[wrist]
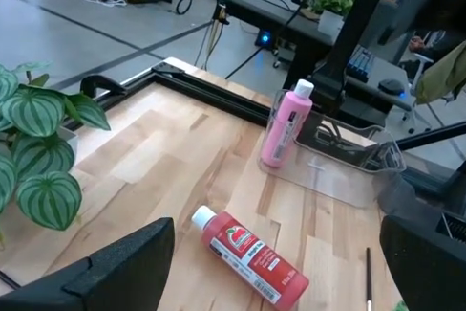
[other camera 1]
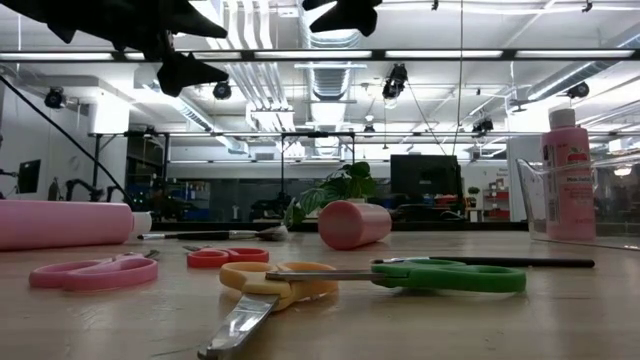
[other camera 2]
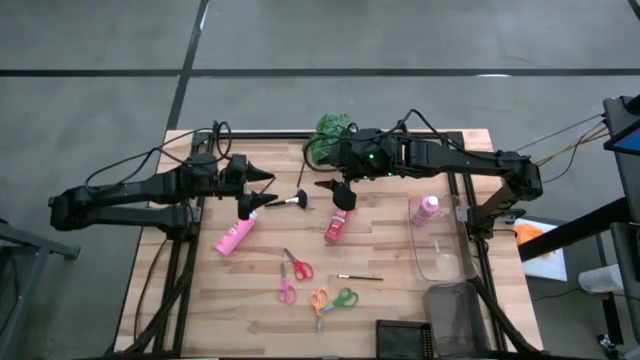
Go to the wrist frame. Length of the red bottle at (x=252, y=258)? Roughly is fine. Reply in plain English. I make the red bottle at (x=252, y=258) about 0.14 metres.
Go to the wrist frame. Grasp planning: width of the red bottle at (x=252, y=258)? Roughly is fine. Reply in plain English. My estimate is 0.05 metres.
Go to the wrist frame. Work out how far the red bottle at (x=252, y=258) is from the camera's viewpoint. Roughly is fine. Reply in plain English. Close to 0.35 metres.
